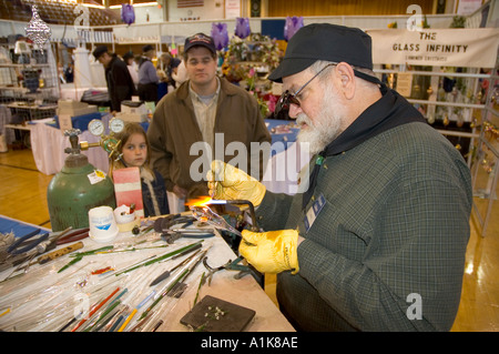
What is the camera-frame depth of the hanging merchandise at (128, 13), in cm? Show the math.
Edges: (128, 3), (128, 25)
Actual size across the line of sight ≈ 38.1 cm
Size in the image = 25 - 3 = 22 px
Focal length ≈ 330 px
Distance from the camera = focal length * actual size / size in the image = 330 * 38.1 / 22 = 571.5 cm
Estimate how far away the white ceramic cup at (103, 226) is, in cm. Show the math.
Edges: (103, 205), (103, 242)
Actual size across the line of sight ≈ 18.8 cm
Size in the image = 242 - 205 = 37 px
Distance from the camera = focal length * actual size / size in the image = 330 * 18.8 / 37 = 167.7 cm
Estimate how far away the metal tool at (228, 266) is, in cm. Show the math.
Edges: (204, 279), (252, 270)
Actual size across the line of sight ≈ 21.7 cm
Size in the image = sqrt((252 - 204)^2 + (279 - 270)^2) = 49 px
Distance from the camera = focal length * actual size / size in the image = 330 * 21.7 / 49 = 146.1 cm
